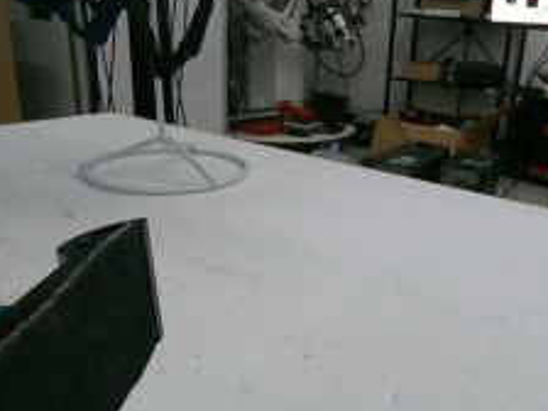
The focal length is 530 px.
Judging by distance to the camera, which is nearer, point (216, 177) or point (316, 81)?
point (216, 177)

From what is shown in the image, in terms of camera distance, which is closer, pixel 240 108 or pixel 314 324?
pixel 314 324

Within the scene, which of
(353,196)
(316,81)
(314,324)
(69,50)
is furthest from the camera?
(316,81)

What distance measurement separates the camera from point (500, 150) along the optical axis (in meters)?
2.715

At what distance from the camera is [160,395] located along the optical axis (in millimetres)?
202

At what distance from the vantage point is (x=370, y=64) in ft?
11.165

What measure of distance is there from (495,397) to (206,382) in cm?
11.2

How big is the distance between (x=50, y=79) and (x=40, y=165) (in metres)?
1.880

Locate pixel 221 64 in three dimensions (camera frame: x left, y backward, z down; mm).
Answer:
(231, -2540, -652)

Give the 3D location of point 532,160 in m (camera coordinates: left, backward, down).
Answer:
(-1.348, -2.619, -0.239)

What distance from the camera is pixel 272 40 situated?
2.924 meters

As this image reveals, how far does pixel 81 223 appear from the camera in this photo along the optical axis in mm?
364

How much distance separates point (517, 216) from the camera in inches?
15.24

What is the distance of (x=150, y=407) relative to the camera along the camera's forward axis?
0.197 m

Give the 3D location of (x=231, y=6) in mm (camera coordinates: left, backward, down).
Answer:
(207, -2812, -1025)

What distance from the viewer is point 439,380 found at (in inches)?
8.10

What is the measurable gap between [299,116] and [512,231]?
286.4 cm

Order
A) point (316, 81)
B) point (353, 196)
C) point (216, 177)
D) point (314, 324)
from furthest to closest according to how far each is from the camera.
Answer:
point (316, 81), point (216, 177), point (353, 196), point (314, 324)

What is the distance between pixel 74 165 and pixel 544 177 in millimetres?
2620

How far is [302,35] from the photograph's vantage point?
9.707 feet

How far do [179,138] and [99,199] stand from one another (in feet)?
0.711

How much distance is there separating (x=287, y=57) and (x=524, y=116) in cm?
140.5

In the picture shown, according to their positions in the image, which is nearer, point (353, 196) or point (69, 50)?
point (353, 196)
